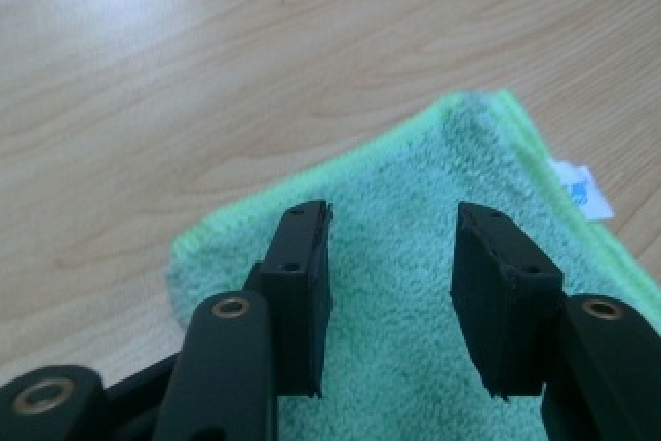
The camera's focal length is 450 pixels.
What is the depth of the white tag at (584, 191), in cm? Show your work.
Physical size ≈ 2.4 cm
Opposite edges: (566, 163), (602, 218)
Size in pixels = √((602 - 566)² + (218 - 163)²) = 66 px
Depth = focal length · physical size / size in pixels = 450 · 2.4 / 66 = 16.4 cm
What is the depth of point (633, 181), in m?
0.166
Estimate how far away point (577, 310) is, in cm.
7.2
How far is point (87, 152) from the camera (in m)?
0.141
